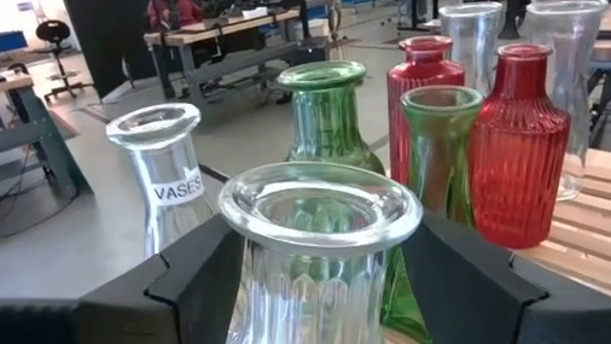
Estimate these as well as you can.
> After mirroring the image left-to-right, on which side of the gripper, right or left, would the red vase at 519,138 sit?
left
> Turn this picture through a half turn: is the red vase at 519,138 then on the left or right of it?
left
